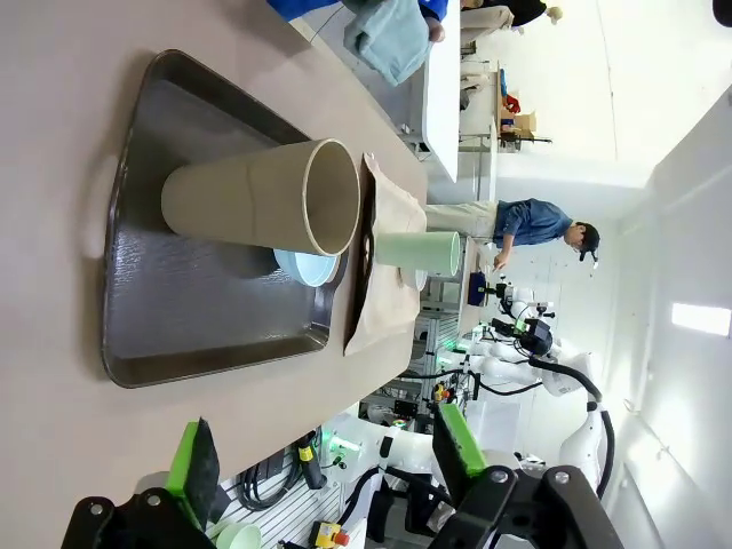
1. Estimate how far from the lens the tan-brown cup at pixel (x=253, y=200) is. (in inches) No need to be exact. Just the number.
11
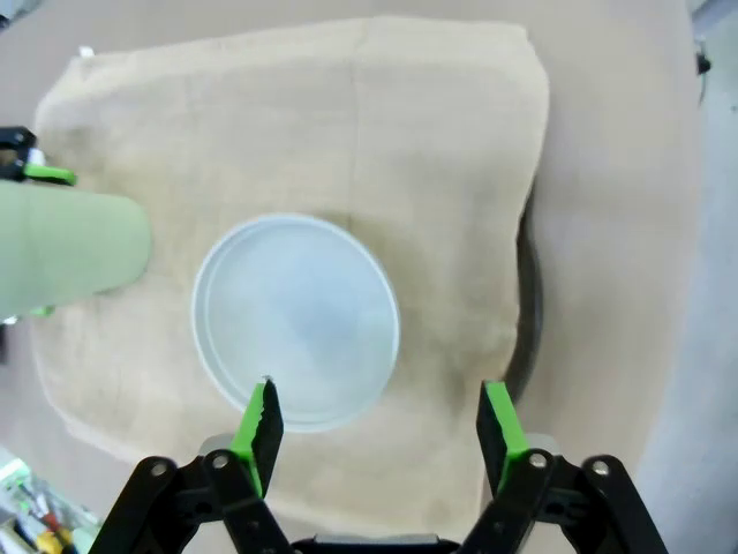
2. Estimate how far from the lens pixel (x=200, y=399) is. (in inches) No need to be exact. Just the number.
11
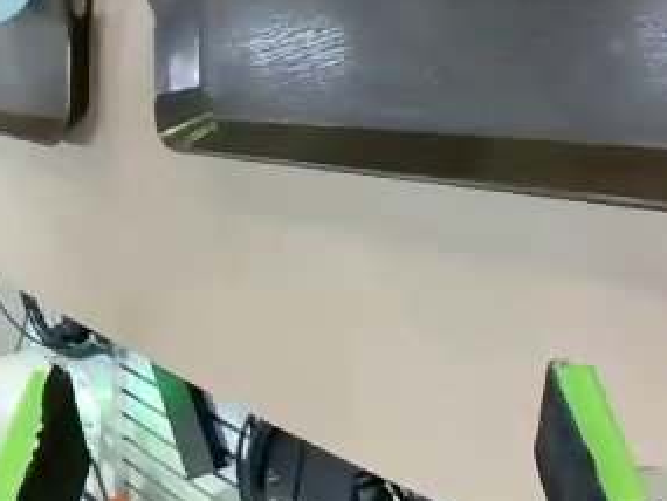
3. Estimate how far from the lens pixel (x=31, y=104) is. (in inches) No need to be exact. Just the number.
28
